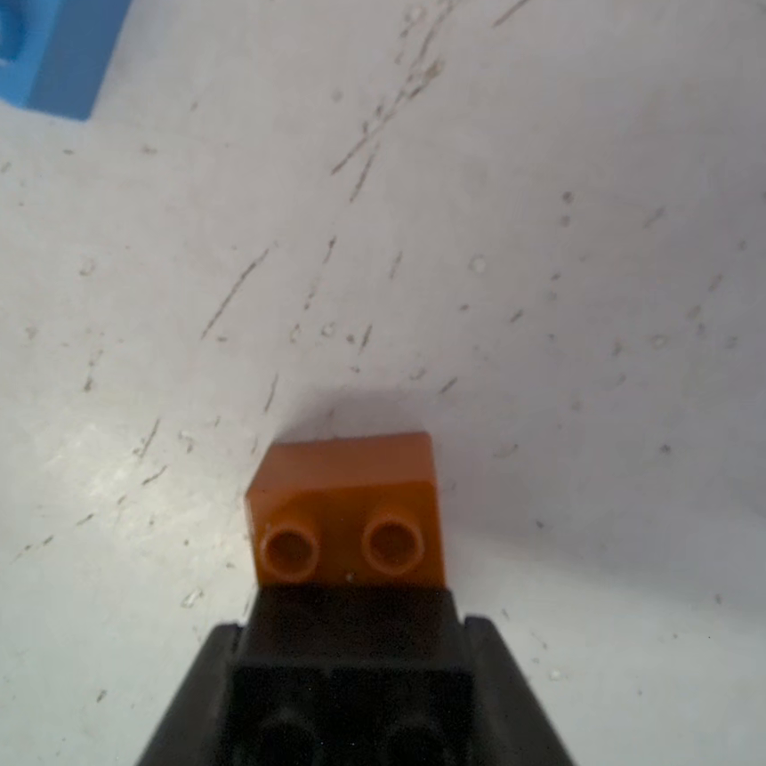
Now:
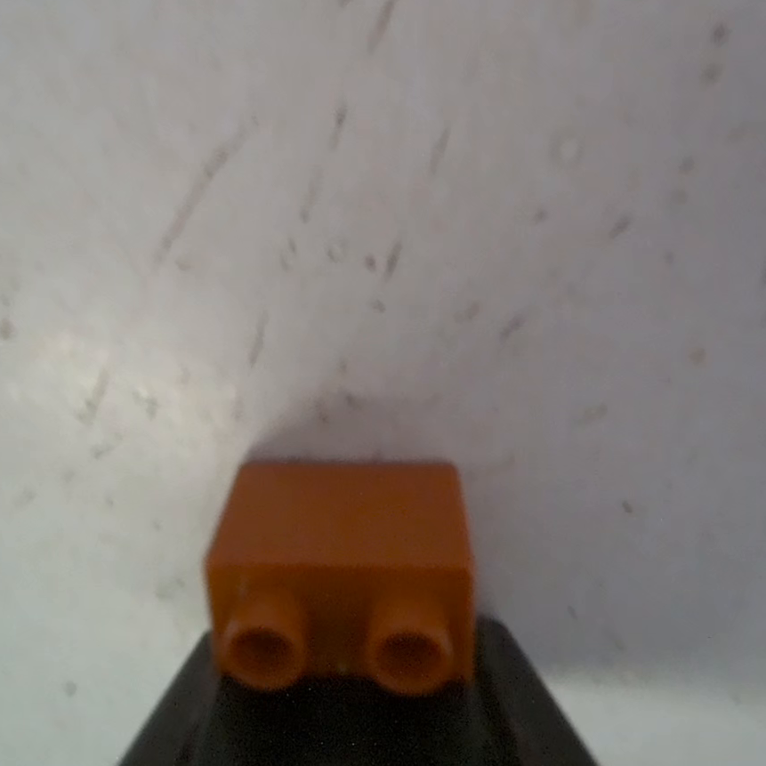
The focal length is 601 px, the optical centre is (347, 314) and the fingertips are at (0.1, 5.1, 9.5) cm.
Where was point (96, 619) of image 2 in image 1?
[130, 627]
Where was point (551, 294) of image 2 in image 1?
[474, 362]
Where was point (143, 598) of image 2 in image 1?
[169, 607]
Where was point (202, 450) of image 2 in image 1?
[224, 478]
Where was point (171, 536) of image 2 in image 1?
[197, 550]
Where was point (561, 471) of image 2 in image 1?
[490, 494]
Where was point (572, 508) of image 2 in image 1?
[499, 523]
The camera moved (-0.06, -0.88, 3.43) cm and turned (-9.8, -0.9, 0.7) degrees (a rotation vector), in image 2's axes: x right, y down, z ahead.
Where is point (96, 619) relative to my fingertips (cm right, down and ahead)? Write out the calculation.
Match in image 1: (130, 627)
Lens distortion: small
Without the rotation = (130, 627) rotated by (9.8, 0.9, -0.7) degrees = (158, 507)
Shift in y = 507 - 619 = -112 px
Pixels from centre = 507 - 314 = 193 px
Depth = (focal length * move down - pixels from centre * move ahead) / shift = (601 * (-0.88) - 193 * 3.43) / (-112) = (-528.88 - 661.99) / (-112) = -1190.87 / (-112) = 10.6 cm
Right of the camera ≈ -4.4 cm
Down from the camera ≈ 5.0 cm
From the fingertips = (right, down, depth) - fingertips = (-4.4, 5.0, 10.6) - (0.1, 5.1, 9.5) = (-4.5, -0.1, 1.1) cm
Between the fingers? maybe
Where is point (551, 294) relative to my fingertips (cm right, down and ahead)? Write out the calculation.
Match in image 1: (474, 362)
Lens distortion: small
Without the rotation = (474, 362) rotated by (9.8, 0.9, -0.7) degrees = (484, 257)
Shift in x = 484 - 551 = -67 px
Pixels from centre = 484 - 347 = 137 px
Depth = (focal length * move right - pixels from centre * move ahead) / shift = (601 * (-0.06) - 137 * 3.43) / (-67) = (-36.06 - 469.91) / (-67) = -505.97 / (-67) = 7.6 cm
Right of the camera = (x - centre x) * depth / focal length = (551 - 347) * 7.6 / 601 = 2.6 cm
Down from the camera = (y - centre y) * depth / focal length = (294 - 314) * 7.6 / 601 = -0.3 cm
From the fingertips = (right, down, depth) - fingertips = (2.6, -0.3, 7.6) - (0.1, 5.1, 9.5) = (2.5, -5.4, -1.9) cm
Between the fingers? no
